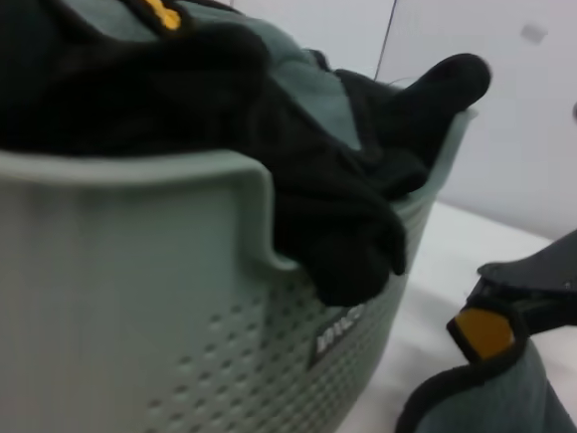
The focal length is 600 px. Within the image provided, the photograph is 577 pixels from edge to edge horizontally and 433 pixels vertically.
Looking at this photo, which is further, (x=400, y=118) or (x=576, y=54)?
(x=576, y=54)

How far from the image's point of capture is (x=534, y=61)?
30.74 inches

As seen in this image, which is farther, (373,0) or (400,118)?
(373,0)

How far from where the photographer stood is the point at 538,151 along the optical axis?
2.637 feet

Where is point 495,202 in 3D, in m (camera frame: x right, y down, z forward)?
(0.287, -0.019, 0.845)

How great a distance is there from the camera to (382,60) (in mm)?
851

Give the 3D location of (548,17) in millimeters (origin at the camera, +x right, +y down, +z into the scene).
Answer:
(324, -249, 763)

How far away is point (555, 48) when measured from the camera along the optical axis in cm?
76.8

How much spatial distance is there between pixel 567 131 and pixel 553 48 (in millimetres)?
107

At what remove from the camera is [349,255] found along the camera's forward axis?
0.252 m

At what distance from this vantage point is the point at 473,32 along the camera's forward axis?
801 millimetres

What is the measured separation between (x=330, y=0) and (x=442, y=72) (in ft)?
1.759

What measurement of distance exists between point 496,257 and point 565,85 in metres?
0.237

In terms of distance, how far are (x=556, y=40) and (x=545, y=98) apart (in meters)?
0.071

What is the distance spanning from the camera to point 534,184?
2.676 ft

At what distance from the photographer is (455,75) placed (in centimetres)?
33.4

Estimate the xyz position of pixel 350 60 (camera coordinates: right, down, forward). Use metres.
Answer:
(0.087, -0.220, 0.854)

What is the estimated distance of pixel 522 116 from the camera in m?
0.801

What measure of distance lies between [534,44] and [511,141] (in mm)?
126

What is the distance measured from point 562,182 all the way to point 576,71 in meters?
0.142
